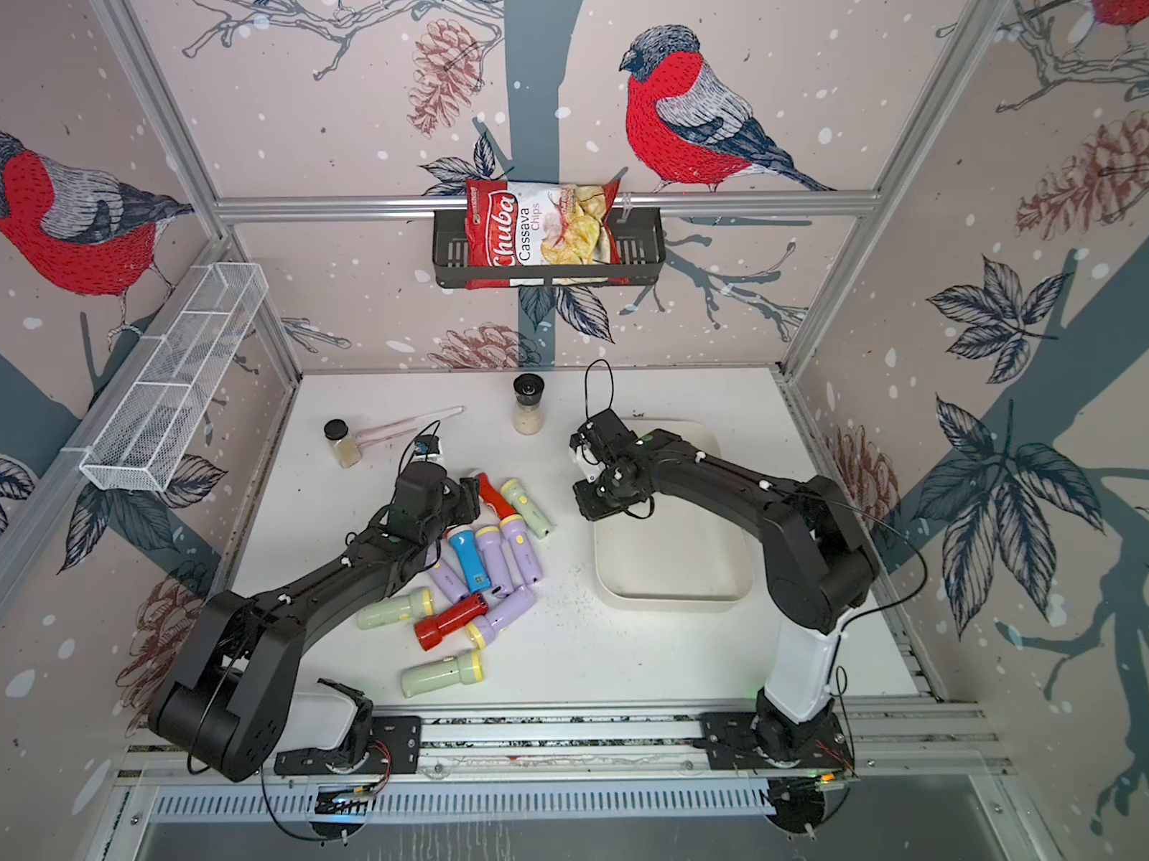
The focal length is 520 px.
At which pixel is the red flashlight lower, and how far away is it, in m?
(429, 633), 0.817 m
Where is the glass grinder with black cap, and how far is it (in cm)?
(528, 417), 108.4 cm
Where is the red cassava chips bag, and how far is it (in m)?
(508, 222), 0.884 m
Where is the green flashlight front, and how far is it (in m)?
(467, 666), 0.781 m
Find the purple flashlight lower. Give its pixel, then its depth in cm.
(502, 613), 83.9 cm
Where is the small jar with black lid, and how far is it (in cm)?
(347, 448), 101.9 cm
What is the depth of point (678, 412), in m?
1.16
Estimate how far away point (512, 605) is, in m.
0.86
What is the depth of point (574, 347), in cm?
123.9
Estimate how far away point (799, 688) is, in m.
0.61
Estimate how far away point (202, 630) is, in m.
0.45
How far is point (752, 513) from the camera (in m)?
0.54
